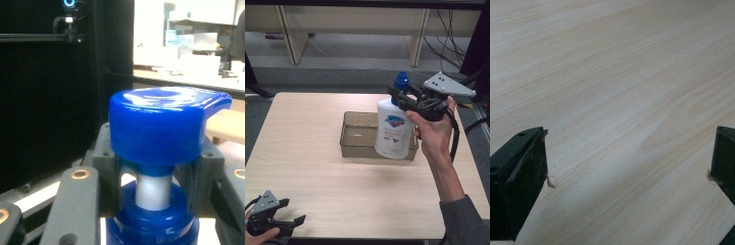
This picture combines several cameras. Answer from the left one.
Query: What is the distance between the camera and the white stem at pixel <154, 190> (cm)? Just the number.
Result: 7.9
Query: the white stem at pixel <154, 190> how wide
I need it in cm. Just the number.
Result: 1.2
